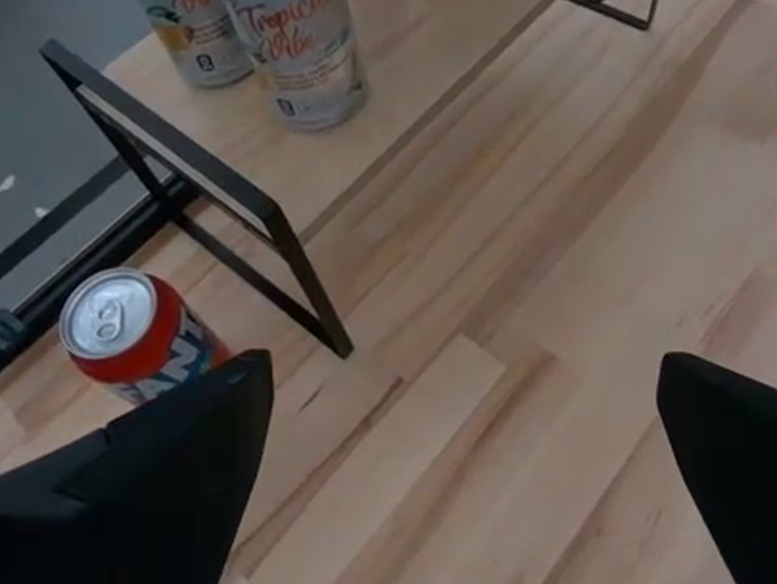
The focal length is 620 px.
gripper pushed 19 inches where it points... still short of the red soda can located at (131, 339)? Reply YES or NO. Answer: NO
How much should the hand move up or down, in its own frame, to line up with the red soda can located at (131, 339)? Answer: 3.4 inches down.
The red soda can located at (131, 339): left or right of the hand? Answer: Left.
